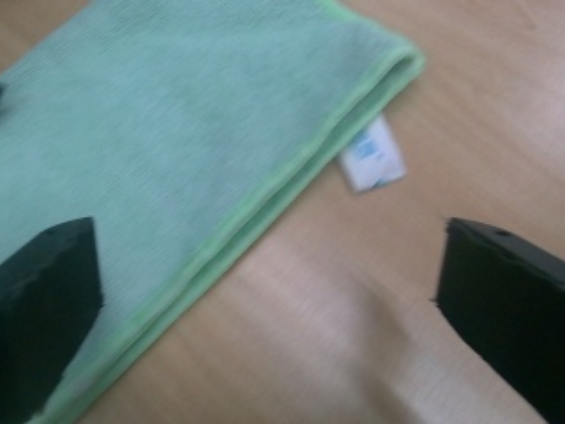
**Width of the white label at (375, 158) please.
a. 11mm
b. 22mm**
b.

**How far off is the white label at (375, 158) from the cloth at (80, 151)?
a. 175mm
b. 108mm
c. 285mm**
b.

